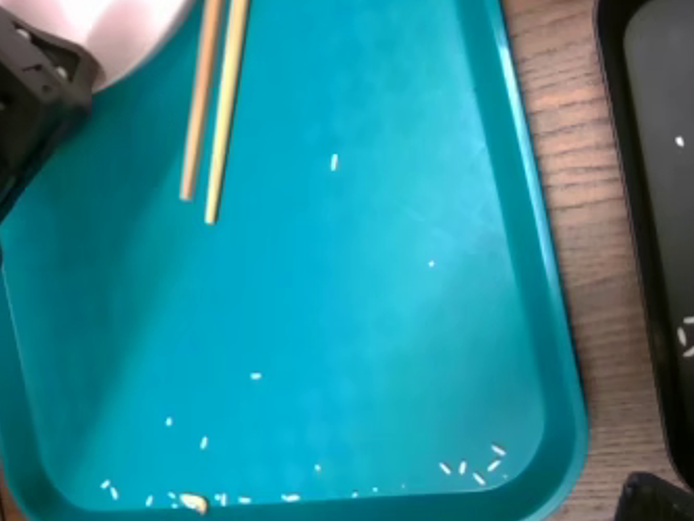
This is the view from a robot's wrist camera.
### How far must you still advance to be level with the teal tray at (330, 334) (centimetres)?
Roughly 18.8 cm ahead of the tips.

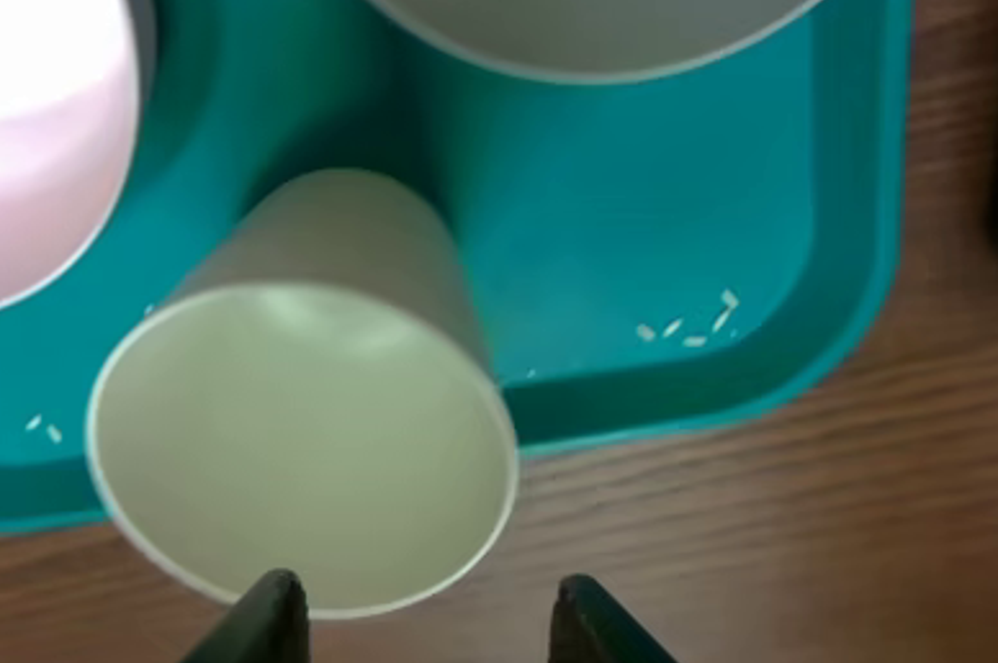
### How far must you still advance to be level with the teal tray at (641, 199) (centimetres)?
Roughly 13.5 cm ahead of the tips.

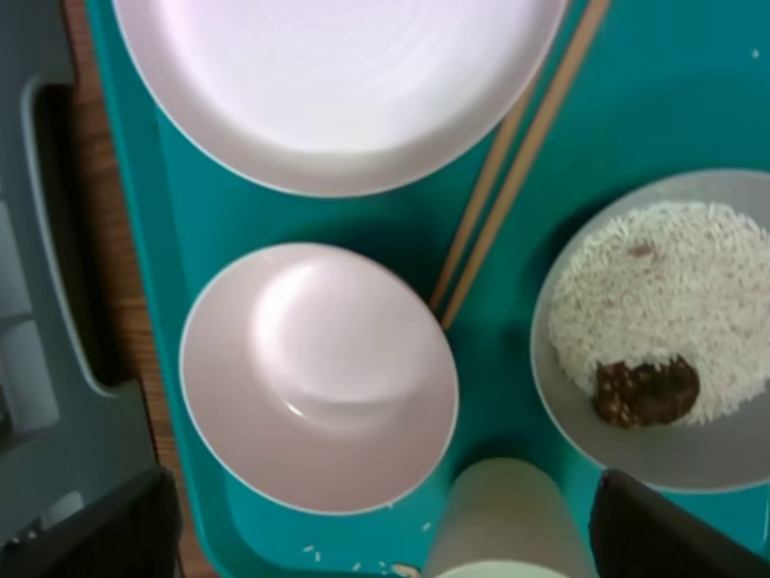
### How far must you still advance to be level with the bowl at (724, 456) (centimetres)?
Roughly 9.3 cm ahead of the tips.

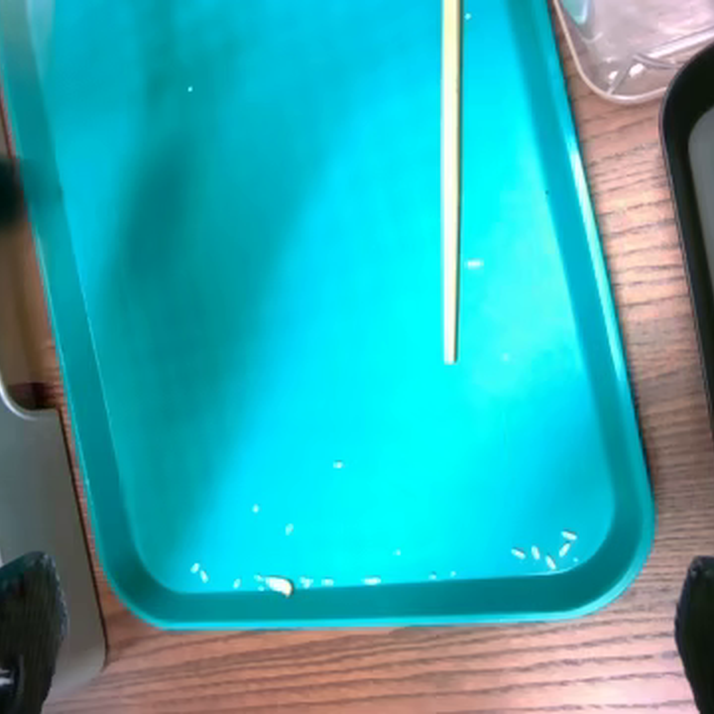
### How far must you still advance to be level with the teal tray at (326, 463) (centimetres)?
Roughly 19.7 cm ahead of the tips.

